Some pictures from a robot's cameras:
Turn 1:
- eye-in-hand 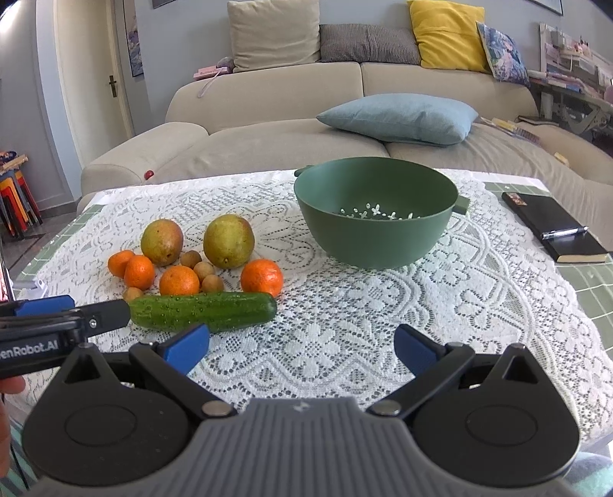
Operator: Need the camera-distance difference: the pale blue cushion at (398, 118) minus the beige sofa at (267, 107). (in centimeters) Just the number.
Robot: -48.9
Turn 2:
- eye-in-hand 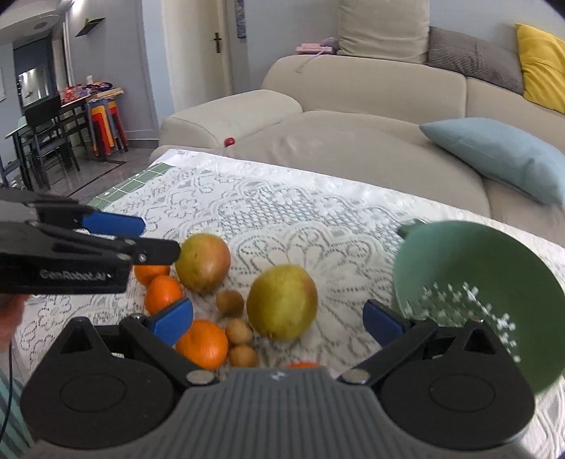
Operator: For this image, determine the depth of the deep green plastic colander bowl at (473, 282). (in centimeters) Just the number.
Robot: 24.2
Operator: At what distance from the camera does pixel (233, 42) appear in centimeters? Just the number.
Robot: 227.9
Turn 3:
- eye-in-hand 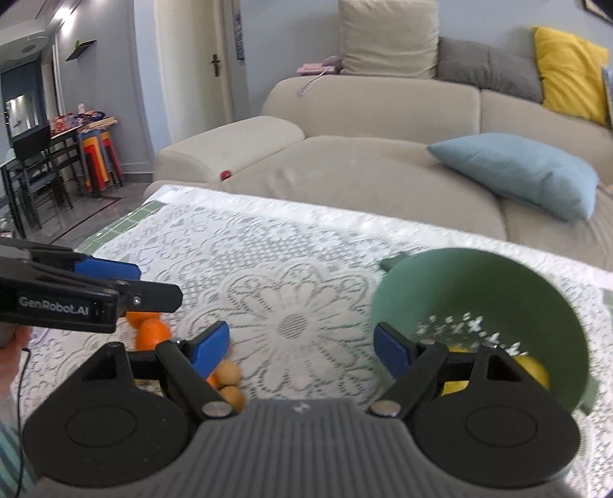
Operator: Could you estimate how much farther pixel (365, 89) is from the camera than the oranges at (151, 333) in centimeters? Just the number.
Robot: 79.1
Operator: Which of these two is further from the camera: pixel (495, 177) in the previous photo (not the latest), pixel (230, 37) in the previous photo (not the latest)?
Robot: pixel (230, 37) in the previous photo (not the latest)
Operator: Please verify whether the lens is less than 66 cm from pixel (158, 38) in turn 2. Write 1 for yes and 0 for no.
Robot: 0
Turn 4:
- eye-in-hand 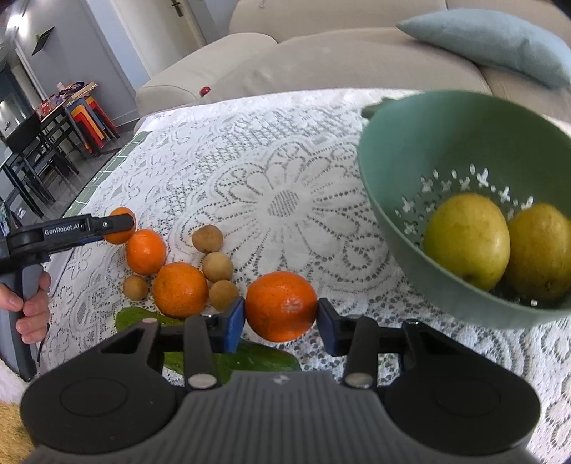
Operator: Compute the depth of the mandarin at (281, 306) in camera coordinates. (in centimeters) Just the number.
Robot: 12.0
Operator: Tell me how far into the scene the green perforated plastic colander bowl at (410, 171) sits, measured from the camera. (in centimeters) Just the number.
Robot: 20.5
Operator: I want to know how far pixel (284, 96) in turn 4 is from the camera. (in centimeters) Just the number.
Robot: 43.7
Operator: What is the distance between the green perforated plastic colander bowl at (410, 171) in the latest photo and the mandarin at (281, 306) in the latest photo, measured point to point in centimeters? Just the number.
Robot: 16.5
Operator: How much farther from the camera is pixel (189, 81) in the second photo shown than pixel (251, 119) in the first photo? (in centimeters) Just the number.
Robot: 98.0
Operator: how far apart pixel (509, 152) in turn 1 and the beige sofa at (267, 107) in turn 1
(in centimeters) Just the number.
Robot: 101.6
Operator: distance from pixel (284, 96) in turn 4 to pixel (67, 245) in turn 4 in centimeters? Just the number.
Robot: 41.9
